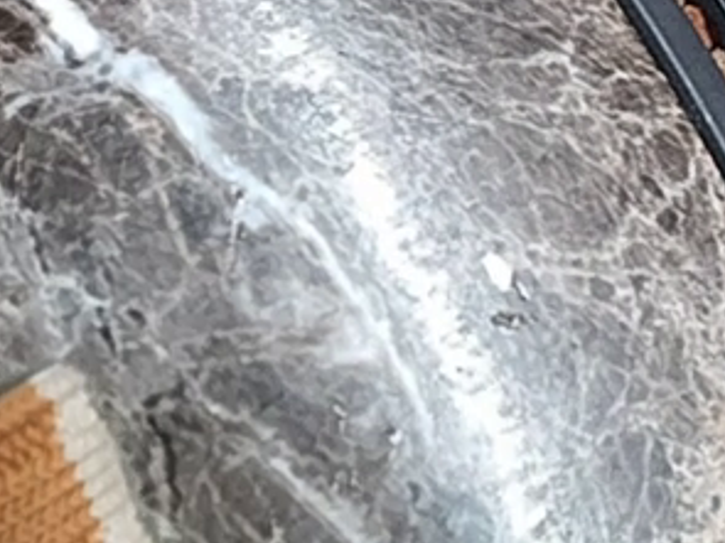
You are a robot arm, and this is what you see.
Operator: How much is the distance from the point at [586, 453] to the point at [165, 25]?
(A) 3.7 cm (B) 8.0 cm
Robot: (B)
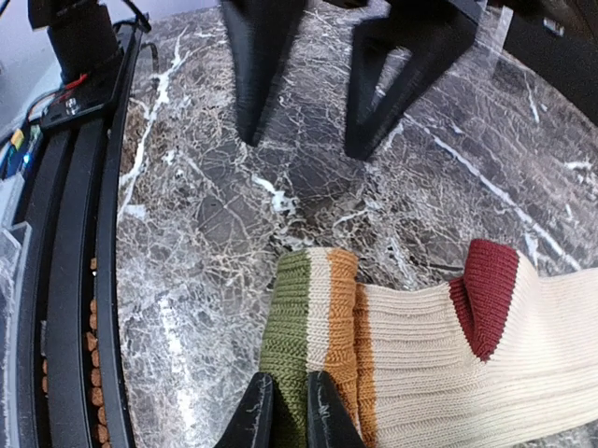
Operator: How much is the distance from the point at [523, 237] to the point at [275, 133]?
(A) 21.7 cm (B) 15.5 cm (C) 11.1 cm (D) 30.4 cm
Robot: (B)
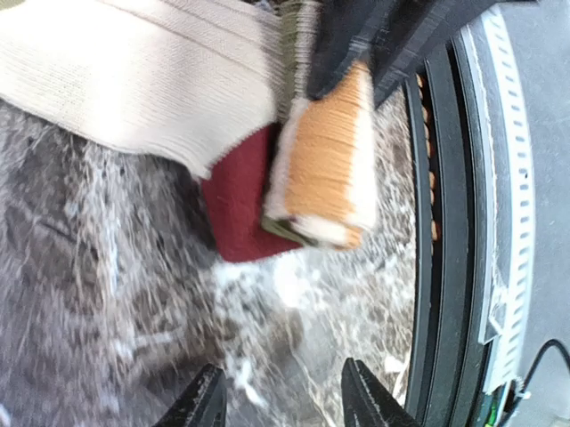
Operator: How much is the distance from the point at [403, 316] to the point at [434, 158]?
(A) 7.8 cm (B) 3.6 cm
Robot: (A)
